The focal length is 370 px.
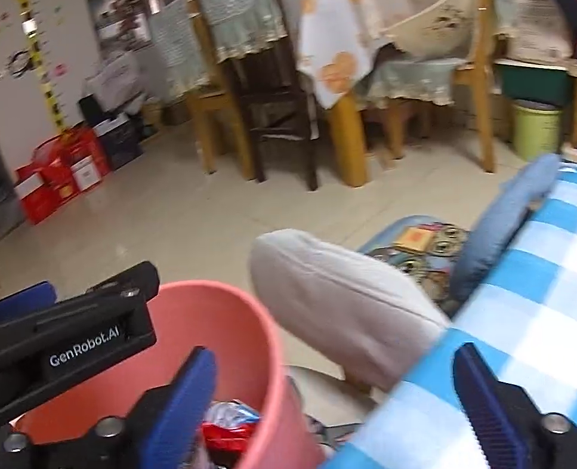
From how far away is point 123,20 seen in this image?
3.27m

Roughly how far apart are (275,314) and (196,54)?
1338 millimetres

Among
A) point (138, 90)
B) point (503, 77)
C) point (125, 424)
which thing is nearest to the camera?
point (125, 424)

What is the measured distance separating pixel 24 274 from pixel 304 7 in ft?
6.28

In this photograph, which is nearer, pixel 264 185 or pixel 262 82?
pixel 262 82

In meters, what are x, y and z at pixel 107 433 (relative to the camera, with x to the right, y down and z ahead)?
(-0.044, 0.044, 0.068)

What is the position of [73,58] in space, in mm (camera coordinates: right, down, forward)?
(-1890, -1501, 2493)

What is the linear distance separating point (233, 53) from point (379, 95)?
0.59 meters

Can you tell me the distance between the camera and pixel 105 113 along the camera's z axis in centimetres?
272.6

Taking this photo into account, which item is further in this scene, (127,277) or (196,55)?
(196,55)

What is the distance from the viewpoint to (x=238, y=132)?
1639mm

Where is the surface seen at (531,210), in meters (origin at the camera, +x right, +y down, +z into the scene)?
(0.266, -0.030, 0.340)

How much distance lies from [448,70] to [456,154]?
43.6cm

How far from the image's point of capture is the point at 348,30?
42.20 inches

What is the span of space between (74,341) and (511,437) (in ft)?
0.43

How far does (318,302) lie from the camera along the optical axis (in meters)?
0.34

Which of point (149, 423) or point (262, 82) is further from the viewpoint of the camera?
point (262, 82)

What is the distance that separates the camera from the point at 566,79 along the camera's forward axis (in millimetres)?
981

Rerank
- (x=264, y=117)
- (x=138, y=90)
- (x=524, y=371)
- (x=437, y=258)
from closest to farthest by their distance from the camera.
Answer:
(x=524, y=371) → (x=437, y=258) → (x=264, y=117) → (x=138, y=90)

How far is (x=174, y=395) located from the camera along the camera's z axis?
3.35 inches

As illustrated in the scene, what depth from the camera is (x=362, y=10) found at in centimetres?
99.6

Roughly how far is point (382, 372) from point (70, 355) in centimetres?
26.5

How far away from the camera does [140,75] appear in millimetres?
2755
